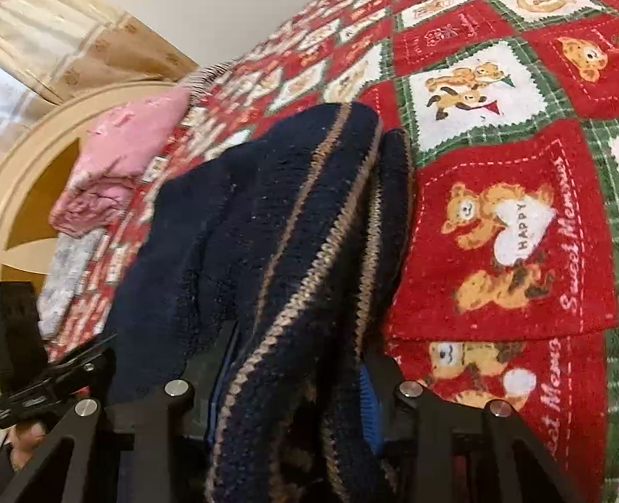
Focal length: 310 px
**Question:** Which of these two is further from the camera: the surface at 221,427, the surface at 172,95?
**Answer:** surface at 172,95

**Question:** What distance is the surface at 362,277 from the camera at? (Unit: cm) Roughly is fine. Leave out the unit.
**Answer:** 10

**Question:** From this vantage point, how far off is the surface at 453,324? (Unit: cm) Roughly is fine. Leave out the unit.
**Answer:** 9

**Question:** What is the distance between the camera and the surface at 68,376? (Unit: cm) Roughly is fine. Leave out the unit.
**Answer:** 14

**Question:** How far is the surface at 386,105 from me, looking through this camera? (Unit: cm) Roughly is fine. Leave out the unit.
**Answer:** 18

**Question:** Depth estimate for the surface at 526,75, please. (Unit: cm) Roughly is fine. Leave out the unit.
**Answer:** 11

